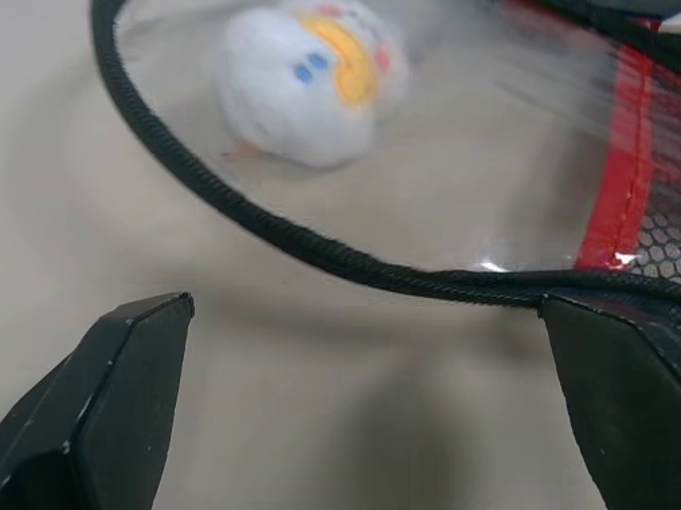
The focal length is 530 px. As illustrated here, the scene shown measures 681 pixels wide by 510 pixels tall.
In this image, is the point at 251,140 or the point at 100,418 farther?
the point at 251,140

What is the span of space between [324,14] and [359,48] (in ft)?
0.053

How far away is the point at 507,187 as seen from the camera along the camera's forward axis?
15.9 cm

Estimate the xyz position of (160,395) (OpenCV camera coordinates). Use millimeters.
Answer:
(-28, 22, 81)

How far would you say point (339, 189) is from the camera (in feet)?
0.518

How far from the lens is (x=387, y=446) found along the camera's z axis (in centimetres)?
10.5

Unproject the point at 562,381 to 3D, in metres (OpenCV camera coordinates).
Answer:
(0.039, 0.023, 0.093)

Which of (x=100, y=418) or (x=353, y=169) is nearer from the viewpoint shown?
(x=100, y=418)

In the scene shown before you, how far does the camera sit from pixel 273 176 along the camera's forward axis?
160 millimetres

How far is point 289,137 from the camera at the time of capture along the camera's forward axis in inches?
5.78

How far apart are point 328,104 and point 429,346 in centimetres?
7.2

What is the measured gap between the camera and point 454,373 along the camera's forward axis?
0.114 metres

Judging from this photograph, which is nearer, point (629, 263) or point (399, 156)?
point (629, 263)

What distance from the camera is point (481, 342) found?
11.9 cm

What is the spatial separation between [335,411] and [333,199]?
0.219 ft

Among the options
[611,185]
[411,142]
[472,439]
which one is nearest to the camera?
[472,439]

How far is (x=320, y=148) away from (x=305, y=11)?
4.2 centimetres

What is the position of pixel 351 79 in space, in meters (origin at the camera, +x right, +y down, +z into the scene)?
(0.003, -0.049, 0.149)

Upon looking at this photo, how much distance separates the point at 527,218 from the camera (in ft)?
0.492

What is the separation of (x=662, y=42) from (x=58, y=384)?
20.8cm

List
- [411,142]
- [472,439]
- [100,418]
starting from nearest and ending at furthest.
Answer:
[100,418], [472,439], [411,142]

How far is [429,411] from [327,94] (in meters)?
0.088

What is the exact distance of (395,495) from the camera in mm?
99
